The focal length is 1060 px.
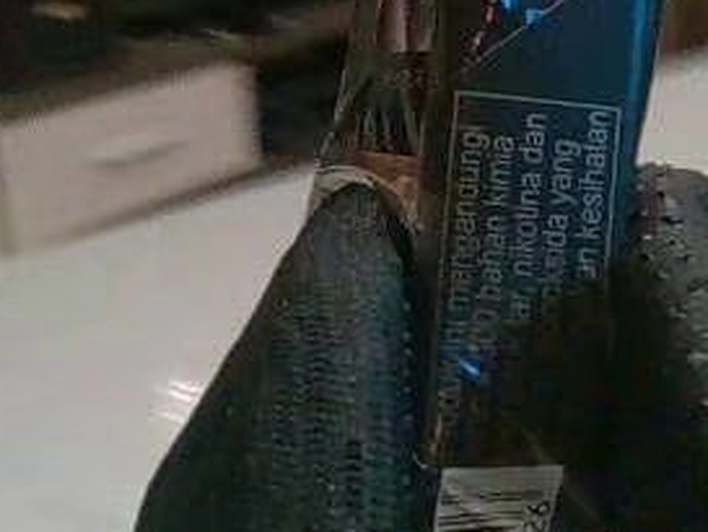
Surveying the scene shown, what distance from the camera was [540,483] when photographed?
0.269 ft

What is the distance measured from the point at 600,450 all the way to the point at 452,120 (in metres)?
0.03

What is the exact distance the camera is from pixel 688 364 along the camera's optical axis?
67mm

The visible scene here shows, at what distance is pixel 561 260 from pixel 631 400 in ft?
0.04

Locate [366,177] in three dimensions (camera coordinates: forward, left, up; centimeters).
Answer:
(9.1, -0.1, 0.8)

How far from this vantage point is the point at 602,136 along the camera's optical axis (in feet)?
0.25

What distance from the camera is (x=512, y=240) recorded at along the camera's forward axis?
0.08 meters

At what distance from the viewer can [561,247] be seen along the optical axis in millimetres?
77

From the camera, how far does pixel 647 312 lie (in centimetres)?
7.3

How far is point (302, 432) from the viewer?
0.210 ft

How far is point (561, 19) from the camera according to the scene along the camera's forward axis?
0.07 metres

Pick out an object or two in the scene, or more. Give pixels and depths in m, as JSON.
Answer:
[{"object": "crushed blue cigarette pack", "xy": [540, 79], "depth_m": 0.076}]

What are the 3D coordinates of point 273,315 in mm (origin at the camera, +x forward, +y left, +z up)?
(73, 5, -3)
